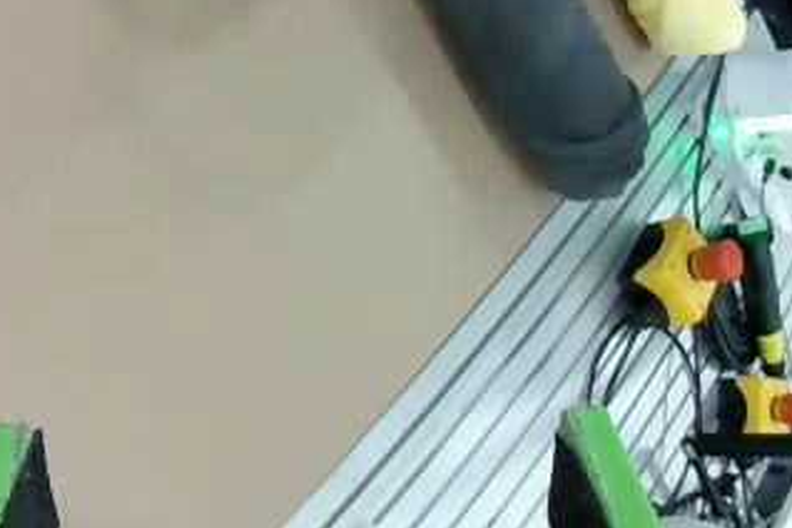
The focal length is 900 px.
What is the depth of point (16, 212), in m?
0.388
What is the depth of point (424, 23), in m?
0.529
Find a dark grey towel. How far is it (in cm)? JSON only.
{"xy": [506, 6], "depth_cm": 48.7}
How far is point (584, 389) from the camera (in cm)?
76.9
